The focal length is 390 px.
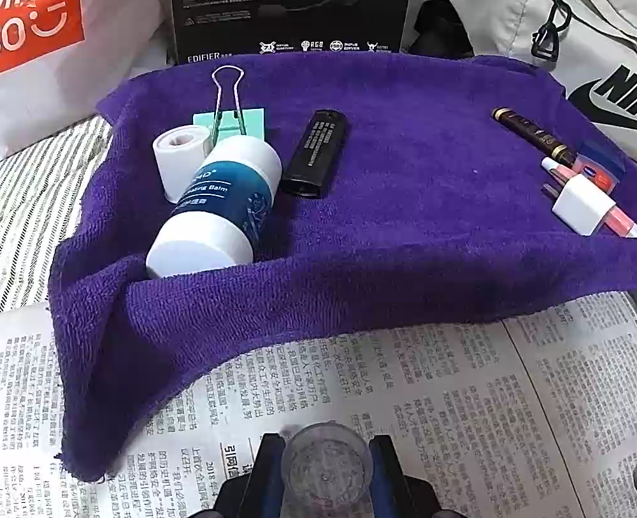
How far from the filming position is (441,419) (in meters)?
0.125

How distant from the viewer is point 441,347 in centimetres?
14.5

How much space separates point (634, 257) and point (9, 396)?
0.958ft

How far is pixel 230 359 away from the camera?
13.7 centimetres

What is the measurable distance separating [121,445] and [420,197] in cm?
17.6

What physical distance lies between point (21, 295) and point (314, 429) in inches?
6.35

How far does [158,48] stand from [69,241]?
267 millimetres

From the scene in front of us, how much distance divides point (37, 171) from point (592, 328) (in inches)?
14.16

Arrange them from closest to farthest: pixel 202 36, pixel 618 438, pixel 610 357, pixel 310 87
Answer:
pixel 618 438, pixel 610 357, pixel 310 87, pixel 202 36

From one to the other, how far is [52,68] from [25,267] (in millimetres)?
153

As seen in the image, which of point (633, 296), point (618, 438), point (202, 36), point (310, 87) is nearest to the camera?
point (618, 438)

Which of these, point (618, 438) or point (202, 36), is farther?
point (202, 36)

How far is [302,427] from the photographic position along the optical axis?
4.77 inches

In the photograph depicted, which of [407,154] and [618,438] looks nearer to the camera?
[618,438]

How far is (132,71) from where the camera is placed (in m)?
0.278

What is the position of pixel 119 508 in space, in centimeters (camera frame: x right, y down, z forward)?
(-6.7, 7.8, 9.7)

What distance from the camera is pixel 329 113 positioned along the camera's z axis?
0.763ft

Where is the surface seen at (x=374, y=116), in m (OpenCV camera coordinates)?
(0.038, -0.100, 0.257)

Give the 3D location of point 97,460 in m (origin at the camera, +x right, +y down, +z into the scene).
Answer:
(-0.072, 0.060, 0.098)

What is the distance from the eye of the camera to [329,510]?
10.0cm

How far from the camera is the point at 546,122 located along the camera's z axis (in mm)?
279

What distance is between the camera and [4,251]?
0.177 m

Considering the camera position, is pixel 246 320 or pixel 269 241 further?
pixel 269 241
